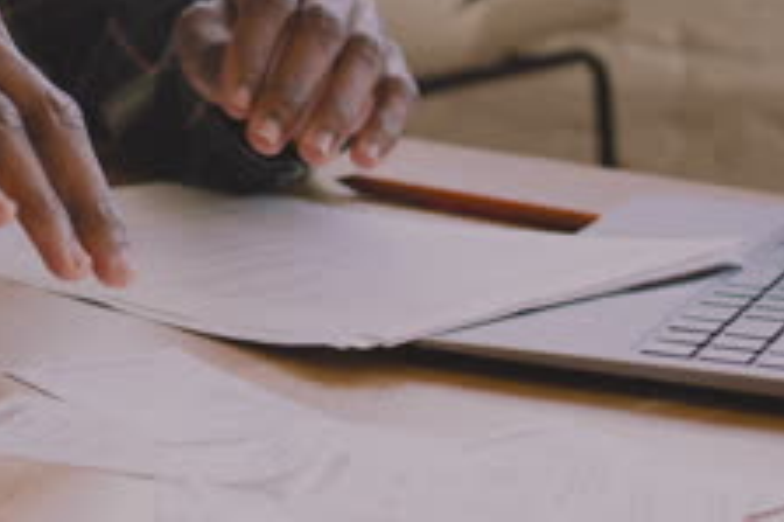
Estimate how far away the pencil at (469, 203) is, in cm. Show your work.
Opposite edges: (337, 180), (591, 224)
True size parallel to the image plane ~ 8.9 cm
Size in pixels = sqrt((591 - 337)**2 + (224 - 180)**2) = 258 px
Focal length ~ 3600 px
Depth = focal length * true size / size in pixels = 3600 * 8.9 / 258 = 124.2 cm
